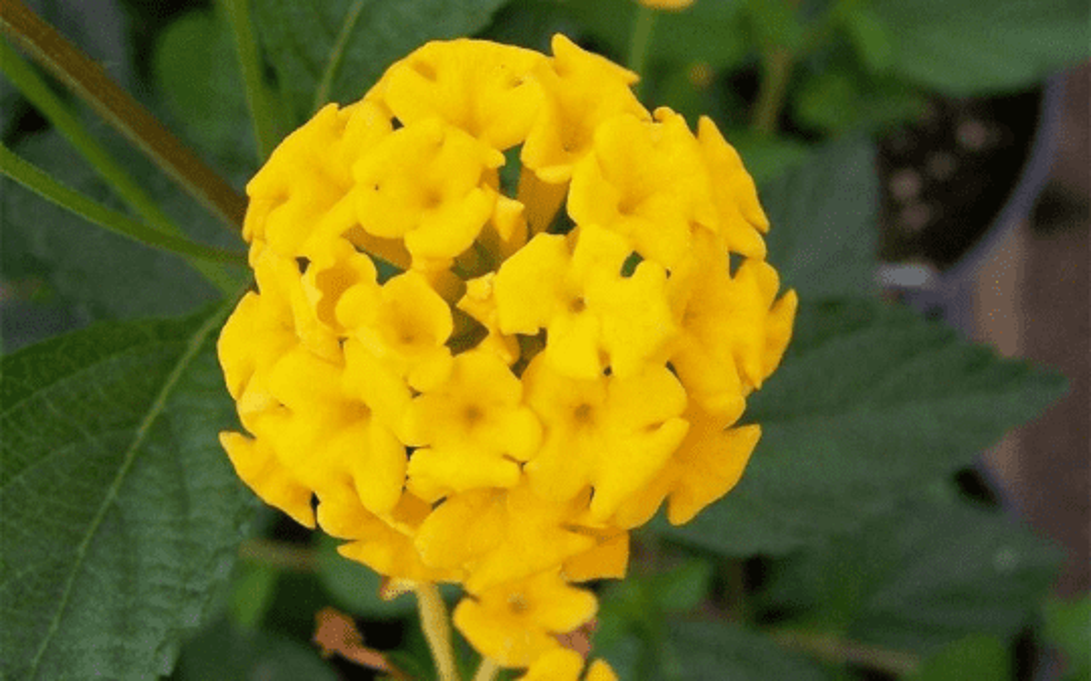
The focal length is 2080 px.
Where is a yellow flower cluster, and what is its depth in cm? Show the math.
Location: (504, 328)
Edges: (461, 631), (558, 37)
Size in the image = sqrt((558 - 461)^2 + (631 - 37)^2) = 602 px
Physical size: about 3.9 cm
Depth = focal length * physical size / size in the image = 2080 * 3.9 / 602 = 13.5 cm
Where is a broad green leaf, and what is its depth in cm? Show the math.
Location: (865, 423)
Edges: (671, 536), (990, 350)
Size in the image = sqrt((990 - 671)^2 + (536 - 350)^2) = 369 px
Physical size: about 3.2 cm
Depth = focal length * physical size / size in the image = 2080 * 3.2 / 369 = 18.0 cm
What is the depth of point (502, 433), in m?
0.132
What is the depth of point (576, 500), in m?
0.135
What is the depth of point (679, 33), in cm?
22.5
